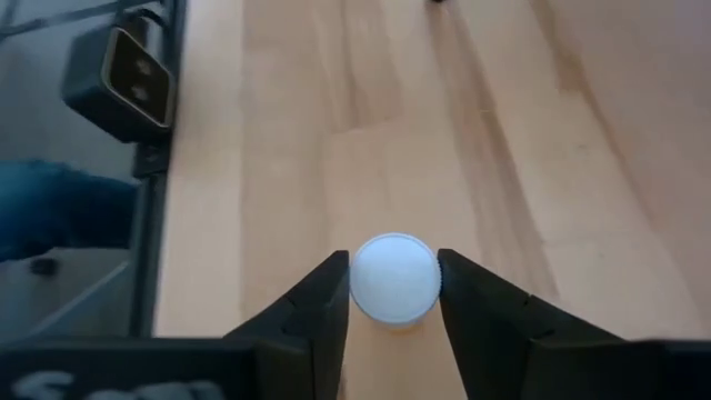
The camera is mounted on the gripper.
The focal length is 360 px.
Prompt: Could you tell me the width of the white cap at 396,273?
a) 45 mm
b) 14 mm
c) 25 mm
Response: c) 25 mm

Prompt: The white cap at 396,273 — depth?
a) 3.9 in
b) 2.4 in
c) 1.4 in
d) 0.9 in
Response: a) 3.9 in

